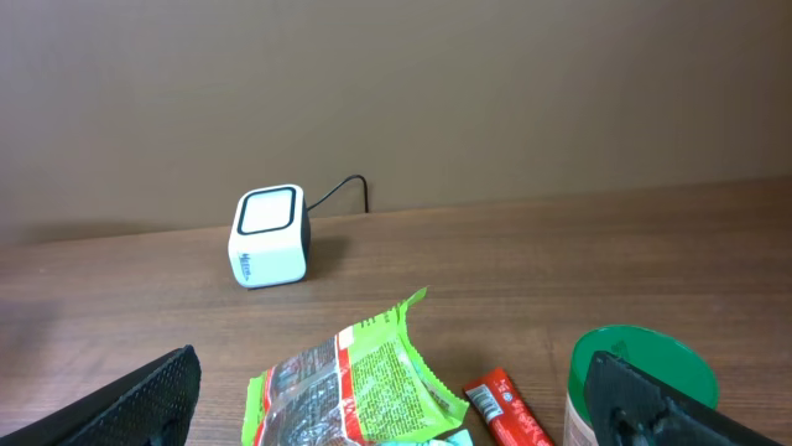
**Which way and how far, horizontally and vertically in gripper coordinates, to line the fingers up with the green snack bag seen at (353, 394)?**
left: 2.5cm, down: 13.2cm

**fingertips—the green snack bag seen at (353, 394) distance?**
~17.5cm

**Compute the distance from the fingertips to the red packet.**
~21.3cm

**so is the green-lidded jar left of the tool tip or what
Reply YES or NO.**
NO

